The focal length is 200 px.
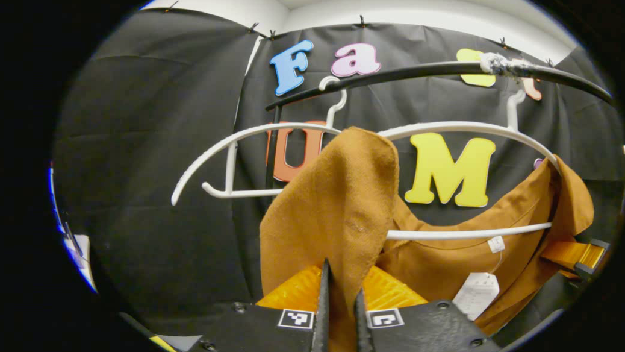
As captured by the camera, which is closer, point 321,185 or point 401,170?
point 321,185

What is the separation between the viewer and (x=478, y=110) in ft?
1.560

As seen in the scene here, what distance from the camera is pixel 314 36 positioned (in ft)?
2.552

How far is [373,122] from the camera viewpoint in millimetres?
676

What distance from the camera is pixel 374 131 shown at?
67.6 centimetres

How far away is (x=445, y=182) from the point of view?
538mm

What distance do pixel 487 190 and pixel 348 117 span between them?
624 mm

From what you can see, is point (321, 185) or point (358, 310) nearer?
point (358, 310)

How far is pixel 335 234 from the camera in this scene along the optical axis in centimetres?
10.9

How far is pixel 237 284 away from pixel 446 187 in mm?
1076

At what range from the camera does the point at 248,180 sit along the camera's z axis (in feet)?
2.876

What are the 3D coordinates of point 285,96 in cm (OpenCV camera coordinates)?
(-13.9, -41.9, 83.1)

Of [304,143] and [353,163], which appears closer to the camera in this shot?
[353,163]

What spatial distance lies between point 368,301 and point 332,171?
84mm

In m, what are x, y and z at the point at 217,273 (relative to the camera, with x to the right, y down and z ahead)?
(-0.479, 0.519, 0.733)

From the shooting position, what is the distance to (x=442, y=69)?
0.122 meters

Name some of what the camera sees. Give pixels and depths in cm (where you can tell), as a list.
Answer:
- white tag (475,293)
- brown garment (341,196): 10.6 cm
- white hanger (462,126)
- black rail (413,71): 14.6 cm

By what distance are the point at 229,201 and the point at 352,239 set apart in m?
0.845
